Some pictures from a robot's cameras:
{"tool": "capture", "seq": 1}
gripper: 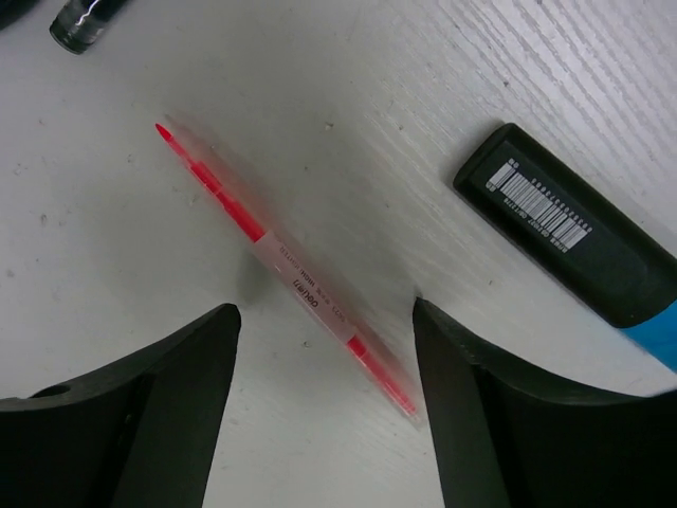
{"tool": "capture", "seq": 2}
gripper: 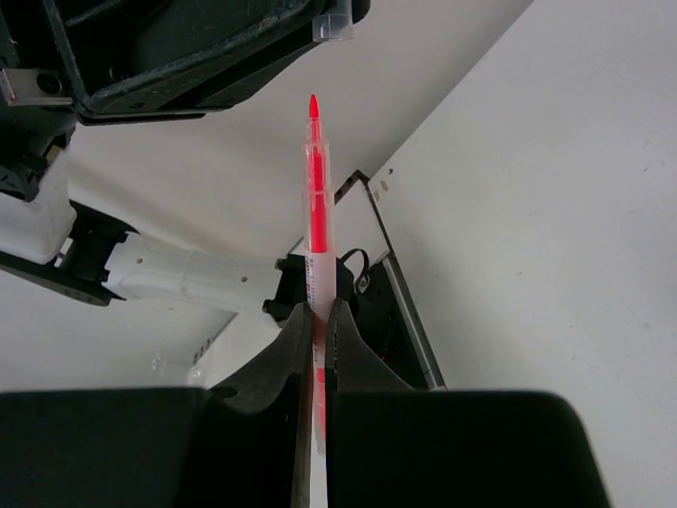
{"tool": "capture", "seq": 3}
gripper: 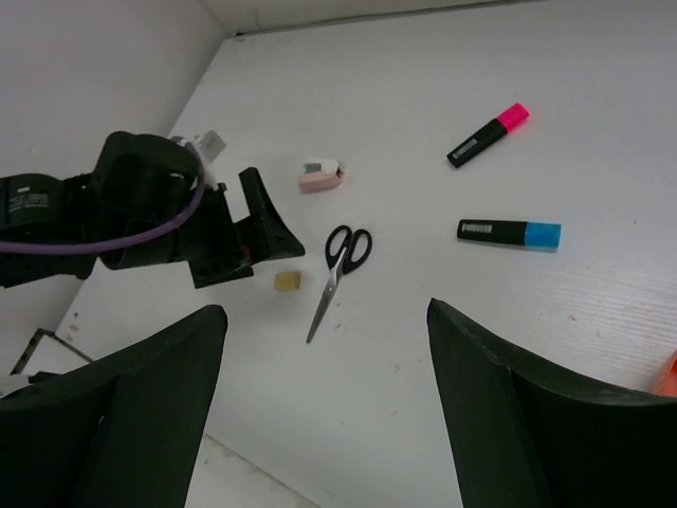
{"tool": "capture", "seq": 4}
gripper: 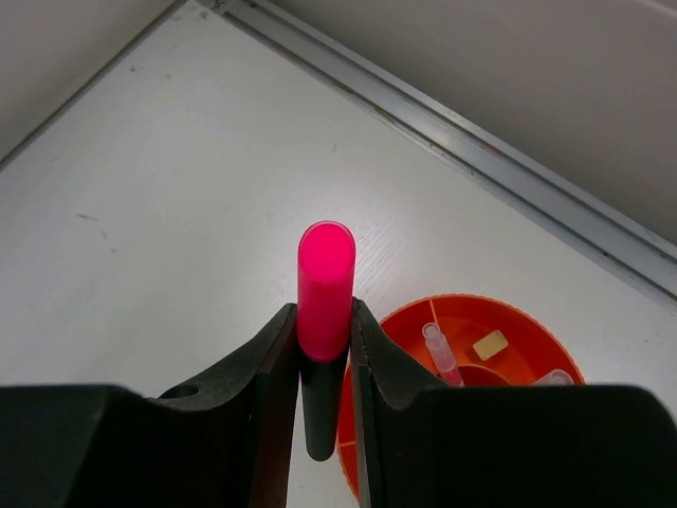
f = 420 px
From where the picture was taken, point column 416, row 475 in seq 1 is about 18.9cm away.
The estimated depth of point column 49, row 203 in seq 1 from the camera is 14.2cm.
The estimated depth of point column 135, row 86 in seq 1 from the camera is 12.2cm.
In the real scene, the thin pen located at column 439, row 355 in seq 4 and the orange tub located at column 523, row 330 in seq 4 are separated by 9.9cm, point to point.
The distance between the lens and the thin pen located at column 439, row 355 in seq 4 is 19.7cm.
